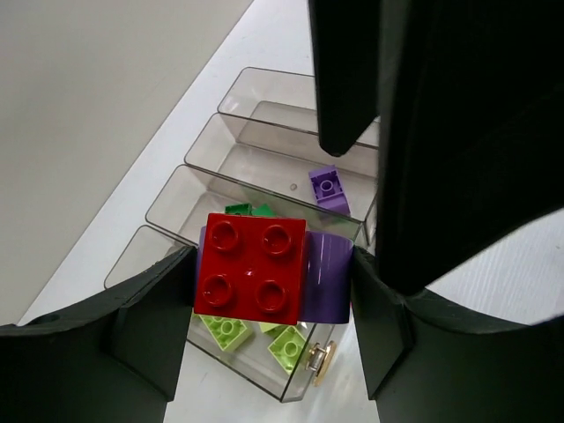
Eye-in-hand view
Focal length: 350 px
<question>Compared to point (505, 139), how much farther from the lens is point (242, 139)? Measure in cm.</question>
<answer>40.1 cm</answer>
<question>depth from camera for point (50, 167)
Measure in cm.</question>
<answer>41.0 cm</answer>
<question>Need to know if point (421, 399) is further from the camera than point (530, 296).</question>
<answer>No</answer>
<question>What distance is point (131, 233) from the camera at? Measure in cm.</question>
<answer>45.2 cm</answer>
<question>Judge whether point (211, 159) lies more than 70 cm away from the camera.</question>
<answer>No</answer>
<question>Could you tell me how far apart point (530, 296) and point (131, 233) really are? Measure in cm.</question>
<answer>44.5 cm</answer>
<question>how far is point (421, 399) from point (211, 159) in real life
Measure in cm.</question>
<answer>40.7 cm</answer>
